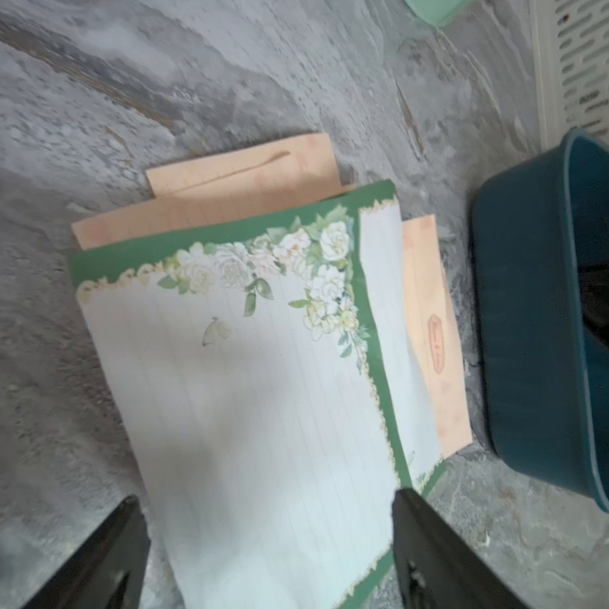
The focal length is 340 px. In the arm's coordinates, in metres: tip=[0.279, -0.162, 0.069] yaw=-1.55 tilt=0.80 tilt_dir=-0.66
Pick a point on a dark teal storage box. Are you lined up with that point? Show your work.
Dark teal storage box: at (568, 396)
Spot straight below the gripper: (206, 462)
Error right in the picture ≈ 0.213 m
Error up in the picture ≈ 0.015 m
Picture right, in the arm's axes = (cos(yaw), sin(yaw)) = (cos(-1.55), sin(-1.55)) = (0.021, -1.000)
Picture up, in the arm's axes = (-sin(yaw), cos(yaw)) = (1.000, 0.021)
Move = error right · picture right + error up · picture up = 0.213 · (0.021, -1.000) + 0.015 · (1.000, 0.021) = (0.019, -0.213) m
Target = tip + move = (0.279, -0.162) + (0.019, -0.213) = (0.298, -0.375) m
Length of the move = √(0.019² + (-0.213)²) = 0.214 m
Lined up (within 0.02 m)? 0.214 ≥ 0.02, so no
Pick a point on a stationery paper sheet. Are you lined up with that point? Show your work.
Stationery paper sheet: at (243, 337)
Spot straight below the gripper: (206, 462)
Error right in the picture ≈ 0.011 m
Error up in the picture ≈ 0.046 m
Picture right, in the arm's axes = (cos(yaw), sin(yaw)) = (cos(-1.55), sin(-1.55)) = (0.021, -1.000)
Picture up, in the arm's axes = (-sin(yaw), cos(yaw)) = (1.000, 0.021)
Move = error right · picture right + error up · picture up = 0.011 · (0.021, -1.000) + 0.046 · (1.000, 0.021) = (0.046, -0.010) m
Target = tip + move = (0.279, -0.162) + (0.046, -0.010) = (0.325, -0.172) m
Length of the move = √(0.046² + (-0.010)²) = 0.047 m
Lined up (within 0.02 m)? 0.047 ≥ 0.02, so no
